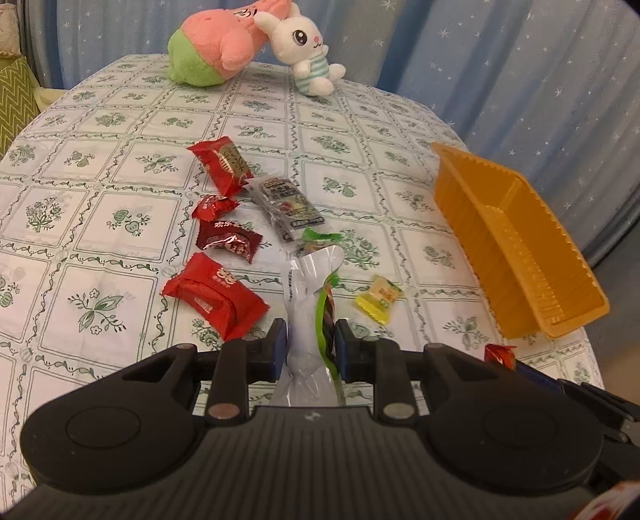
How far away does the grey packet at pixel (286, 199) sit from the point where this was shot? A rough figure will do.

25 centimetres

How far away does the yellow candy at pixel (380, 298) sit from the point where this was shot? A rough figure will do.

22 centimetres

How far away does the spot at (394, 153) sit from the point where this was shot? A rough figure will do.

40 centimetres

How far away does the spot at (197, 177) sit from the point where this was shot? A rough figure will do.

27 centimetres

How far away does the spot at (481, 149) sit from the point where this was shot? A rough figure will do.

78 centimetres

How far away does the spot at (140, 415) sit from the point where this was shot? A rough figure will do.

5 centimetres

